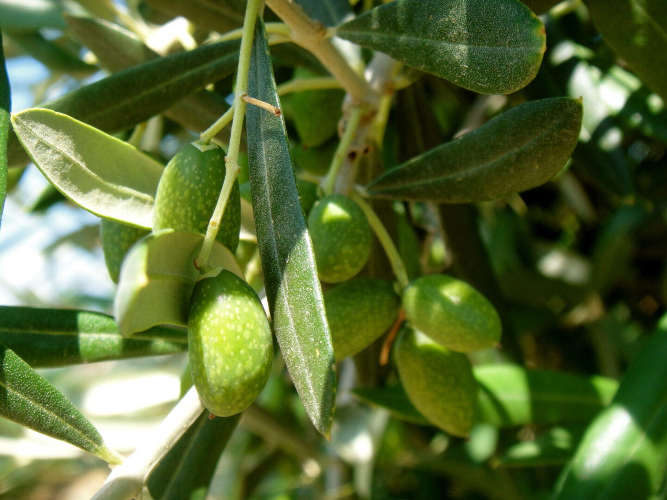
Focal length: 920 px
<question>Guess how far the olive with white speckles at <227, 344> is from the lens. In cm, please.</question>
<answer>13.6 cm</answer>
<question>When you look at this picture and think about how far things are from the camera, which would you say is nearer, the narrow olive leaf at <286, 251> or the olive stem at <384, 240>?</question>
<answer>the narrow olive leaf</answer>
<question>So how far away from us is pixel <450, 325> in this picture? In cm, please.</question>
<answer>16.6 cm</answer>
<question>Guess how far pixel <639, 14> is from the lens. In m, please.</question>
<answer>0.171 m</answer>
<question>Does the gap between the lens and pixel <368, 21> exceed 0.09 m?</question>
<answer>yes</answer>
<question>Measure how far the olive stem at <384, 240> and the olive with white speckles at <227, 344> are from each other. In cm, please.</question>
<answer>6.2 cm</answer>
